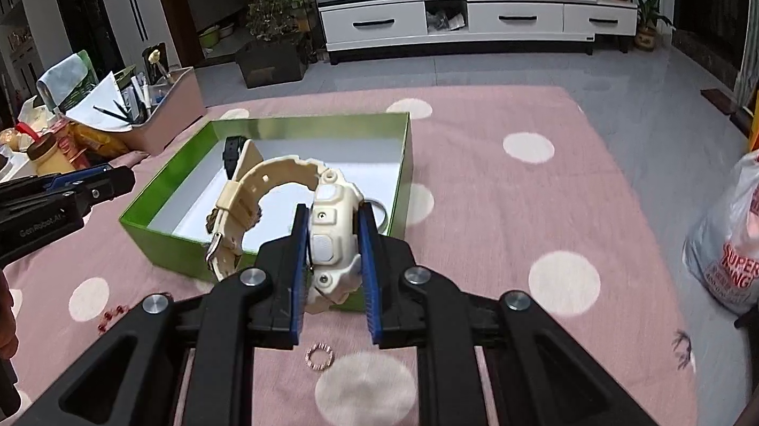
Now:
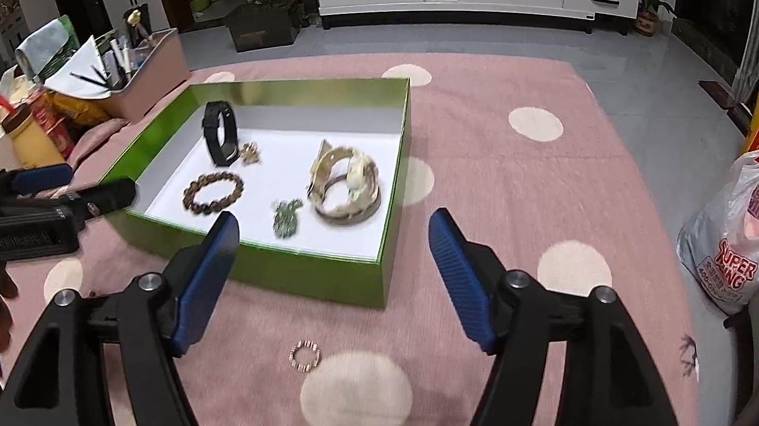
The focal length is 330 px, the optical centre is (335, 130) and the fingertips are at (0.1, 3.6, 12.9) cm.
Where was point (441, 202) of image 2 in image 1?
[440, 220]
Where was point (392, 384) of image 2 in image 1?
[398, 379]
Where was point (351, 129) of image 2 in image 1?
[357, 159]
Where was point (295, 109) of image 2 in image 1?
[307, 142]
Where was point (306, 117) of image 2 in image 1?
[316, 149]
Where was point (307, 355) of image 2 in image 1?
[321, 356]
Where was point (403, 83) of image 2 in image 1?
[404, 116]
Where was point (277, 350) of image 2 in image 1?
[294, 352]
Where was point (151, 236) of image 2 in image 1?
[179, 253]
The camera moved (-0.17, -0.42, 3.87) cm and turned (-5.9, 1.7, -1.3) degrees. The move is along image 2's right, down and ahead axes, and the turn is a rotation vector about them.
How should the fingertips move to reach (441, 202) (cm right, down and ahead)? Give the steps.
Same point in image 1: (440, 220)
Lens distortion: too large to triangulate
Depth ≈ 28.4 cm
Right of the camera ≈ 9.6 cm
Down from the camera ≈ 6.6 cm
From the fingertips = (right, down, depth) − fingertips = (9.6, 6.6, 28.4) − (0.1, 3.6, 12.9) = (9.5, 3.0, 15.5) cm
Between the fingers? no
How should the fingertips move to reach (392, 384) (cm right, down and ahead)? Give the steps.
Same point in image 1: (398, 379)
Lens distortion: large, but it mostly cancels out here
Corrected for the turn = (398, 379) rotated by (5.9, -1.7, 1.3) degrees = (379, 329)
Disparity in y = 329 − 384 = -55 px
Pixels from centre = 329 − 130 = 199 px
Depth = (focal length × move down − pixels from centre × move ahead) ÷ disparity = (330 × (-0.42) − 199 × 3.87) ÷ (-55) = (-138.6 − 770.13) ÷ (-55) = -908.73 ÷ (-55) = 16.5 cm
Right of the camera ≈ 3.7 cm
Down from the camera ≈ 16.6 cm
From the fingertips = (right, down, depth) − fingertips = (3.7, 16.6, 16.5) − (0.1, 3.6, 12.9) = (3.6, 13.0, 3.6) cm
Between the fingers? no
